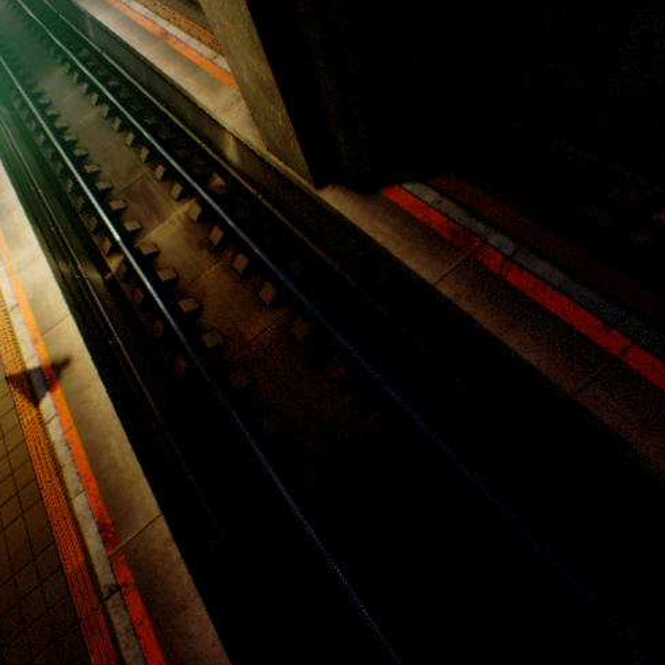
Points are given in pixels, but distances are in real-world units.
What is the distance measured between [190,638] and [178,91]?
36.5 ft

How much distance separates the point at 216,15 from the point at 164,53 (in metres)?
6.33

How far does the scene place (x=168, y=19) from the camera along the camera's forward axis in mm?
11022

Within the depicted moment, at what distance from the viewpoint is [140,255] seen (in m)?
8.90

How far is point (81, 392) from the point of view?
6.38 m

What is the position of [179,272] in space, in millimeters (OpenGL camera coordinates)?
(-3195, 1241, -8657)

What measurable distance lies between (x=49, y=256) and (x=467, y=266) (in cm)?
790

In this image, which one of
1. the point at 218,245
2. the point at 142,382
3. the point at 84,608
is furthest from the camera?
the point at 218,245

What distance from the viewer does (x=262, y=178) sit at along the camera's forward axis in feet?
28.4

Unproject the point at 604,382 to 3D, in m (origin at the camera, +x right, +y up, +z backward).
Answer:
(2.81, -0.51, -4.83)

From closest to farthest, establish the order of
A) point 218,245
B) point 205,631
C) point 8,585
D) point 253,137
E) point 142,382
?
point 205,631
point 8,585
point 142,382
point 253,137
point 218,245

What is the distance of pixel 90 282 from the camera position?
8.56m

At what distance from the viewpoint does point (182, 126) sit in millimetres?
10436

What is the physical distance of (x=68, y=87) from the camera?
13539mm

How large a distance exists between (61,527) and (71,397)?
1.88 meters

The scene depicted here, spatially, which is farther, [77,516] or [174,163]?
[174,163]

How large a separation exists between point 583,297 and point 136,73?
1320cm

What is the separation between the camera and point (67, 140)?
38.7ft

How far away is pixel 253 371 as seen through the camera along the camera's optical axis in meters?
7.26

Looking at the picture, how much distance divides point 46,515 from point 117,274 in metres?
5.21

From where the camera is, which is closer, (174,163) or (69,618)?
(69,618)

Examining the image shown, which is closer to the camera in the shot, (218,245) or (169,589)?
(169,589)

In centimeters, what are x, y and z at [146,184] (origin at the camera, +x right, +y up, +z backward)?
(-460, 364, -1020)
